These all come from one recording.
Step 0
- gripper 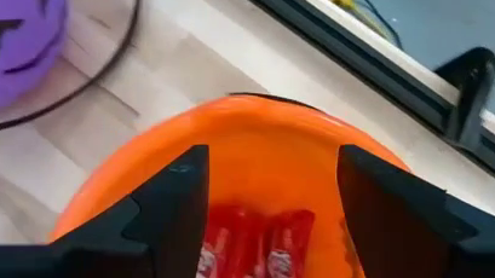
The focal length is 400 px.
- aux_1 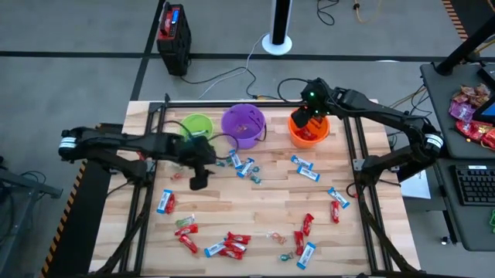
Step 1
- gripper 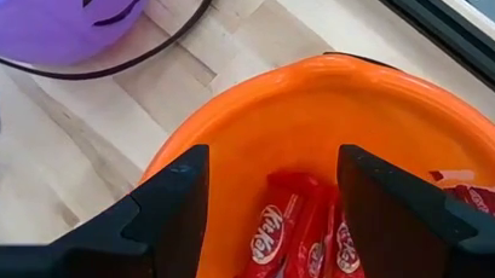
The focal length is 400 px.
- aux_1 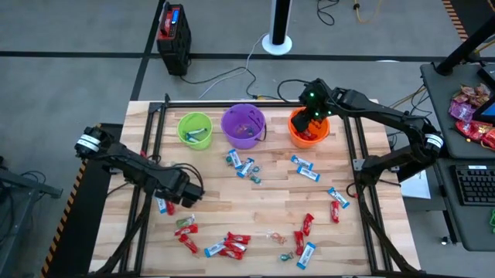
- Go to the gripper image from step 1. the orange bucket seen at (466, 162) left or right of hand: right
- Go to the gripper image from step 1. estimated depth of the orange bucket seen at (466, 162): 6.5 inches
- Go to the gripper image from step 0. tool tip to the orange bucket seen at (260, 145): 3.1 inches
